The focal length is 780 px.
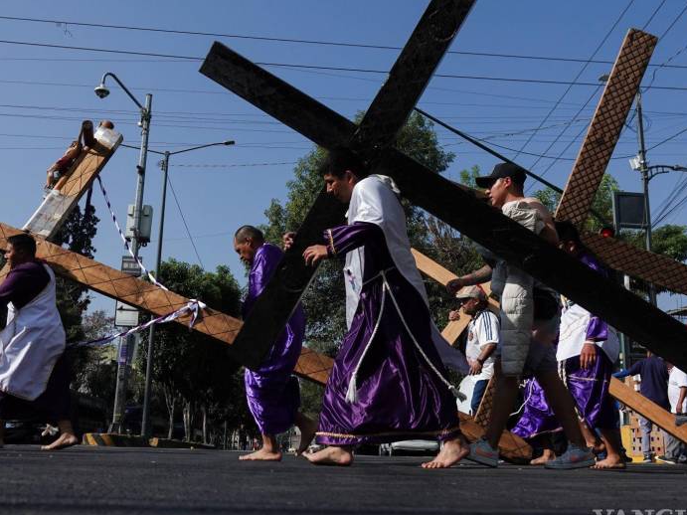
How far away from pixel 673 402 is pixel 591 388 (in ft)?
13.4

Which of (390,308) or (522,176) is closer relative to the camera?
(390,308)

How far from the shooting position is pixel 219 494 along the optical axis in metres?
2.16

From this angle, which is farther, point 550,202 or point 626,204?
point 550,202

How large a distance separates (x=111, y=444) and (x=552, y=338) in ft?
34.7

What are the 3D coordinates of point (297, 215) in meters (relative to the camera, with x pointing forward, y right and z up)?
(26.60, -1.55, 1.44)

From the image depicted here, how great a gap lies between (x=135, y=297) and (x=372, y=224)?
14.1ft

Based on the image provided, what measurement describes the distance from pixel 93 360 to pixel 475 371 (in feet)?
160

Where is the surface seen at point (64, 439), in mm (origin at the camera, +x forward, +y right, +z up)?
(6600, -2314, -1511)

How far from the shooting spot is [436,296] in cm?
2450

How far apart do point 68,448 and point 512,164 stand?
5226 mm

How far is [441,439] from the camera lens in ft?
14.1

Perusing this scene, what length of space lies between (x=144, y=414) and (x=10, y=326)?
1453 centimetres

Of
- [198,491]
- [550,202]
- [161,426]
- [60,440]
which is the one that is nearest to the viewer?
[198,491]

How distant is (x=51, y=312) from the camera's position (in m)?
6.71

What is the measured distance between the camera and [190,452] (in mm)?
8381

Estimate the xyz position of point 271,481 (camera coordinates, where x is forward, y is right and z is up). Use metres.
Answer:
(2.79, -0.25, -0.79)

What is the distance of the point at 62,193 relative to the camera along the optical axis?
8128mm

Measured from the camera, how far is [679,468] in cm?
626

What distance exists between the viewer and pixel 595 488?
9.71 ft

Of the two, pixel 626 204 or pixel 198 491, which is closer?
pixel 198 491

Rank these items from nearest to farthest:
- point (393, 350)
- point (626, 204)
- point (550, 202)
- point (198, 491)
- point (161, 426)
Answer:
point (198, 491) < point (393, 350) < point (626, 204) < point (550, 202) < point (161, 426)

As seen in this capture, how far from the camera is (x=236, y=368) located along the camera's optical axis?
29.9m
